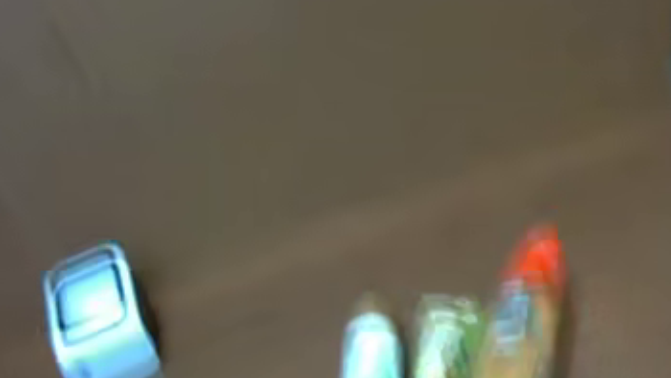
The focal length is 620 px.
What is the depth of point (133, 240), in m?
0.75
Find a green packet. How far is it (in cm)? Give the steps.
Location: (449, 315)
Edge pixels: (419, 355), (474, 362)
Apparent size = √((474 − 419)² + (362 − 355)²) = 55 px
Real size ≈ 4.6 cm
Distance from the camera = focal length × real size / apparent size = 620 × 4.6 / 55 = 51.9 cm
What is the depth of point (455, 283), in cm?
64.7
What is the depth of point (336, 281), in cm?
69.8
